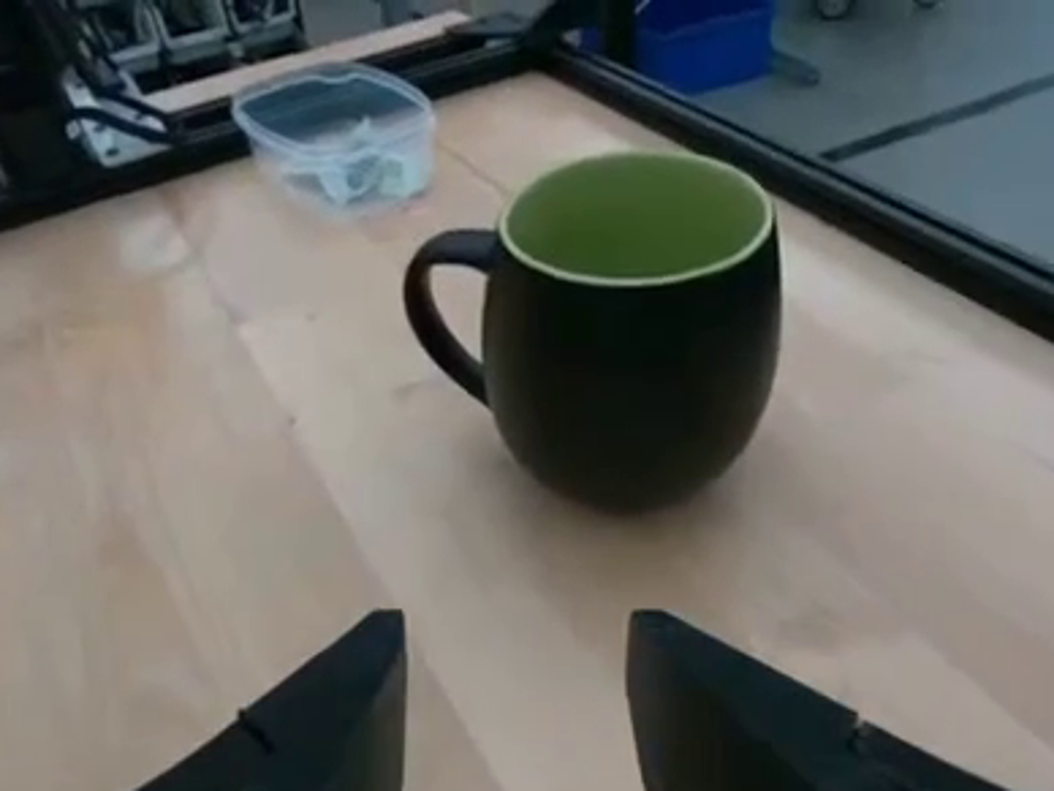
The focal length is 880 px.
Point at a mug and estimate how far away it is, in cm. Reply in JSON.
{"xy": [634, 311], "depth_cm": 25.5}
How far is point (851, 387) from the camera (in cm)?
36.4
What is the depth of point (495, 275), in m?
0.281
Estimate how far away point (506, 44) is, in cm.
65.8
